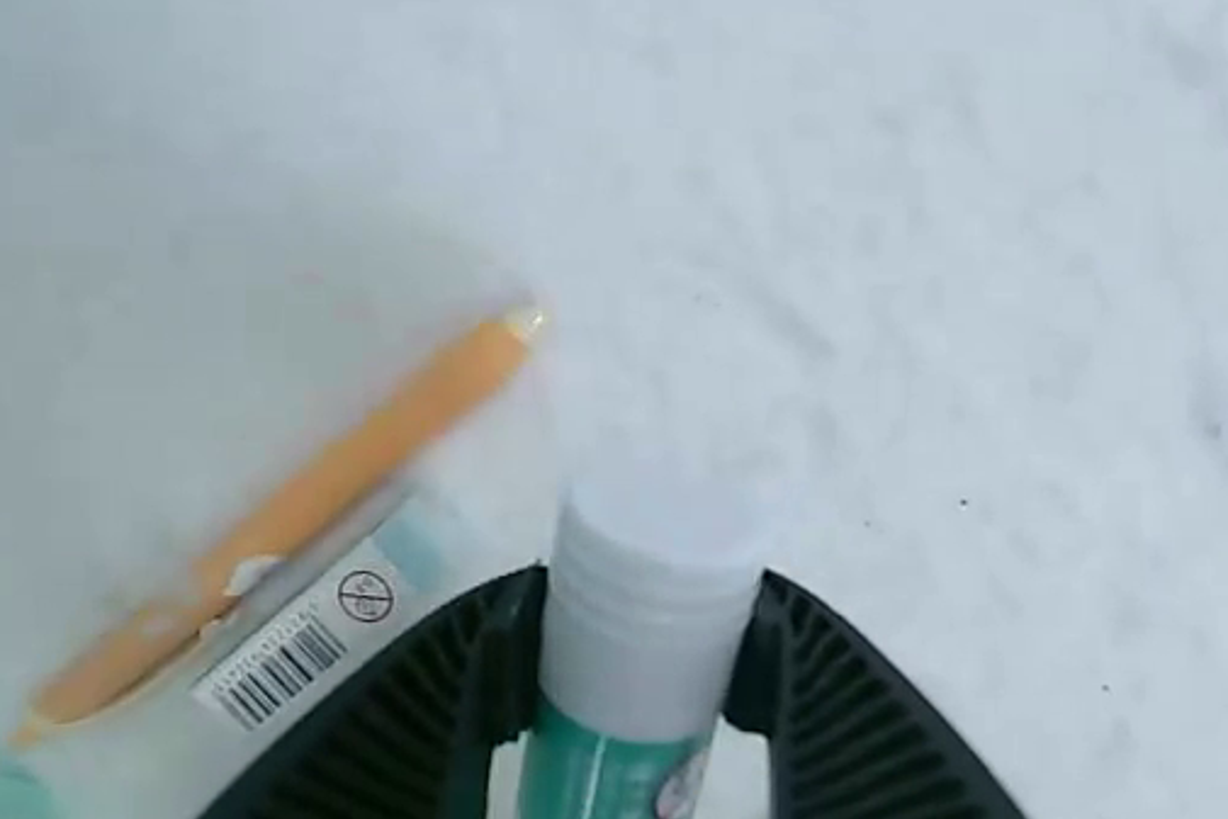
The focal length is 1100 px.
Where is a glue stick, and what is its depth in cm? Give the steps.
Position in the image: (660, 550)
Edges: (530, 735), (703, 762)
Size in the image = √((703 - 530)² + (762 - 735)²) = 175 px
True size ≈ 2.0 cm
Depth = focal length · true size / size in the image = 1100 · 2.0 / 175 = 12.6 cm
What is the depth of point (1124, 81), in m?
0.172
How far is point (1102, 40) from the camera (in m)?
0.170
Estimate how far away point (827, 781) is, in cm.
9.7
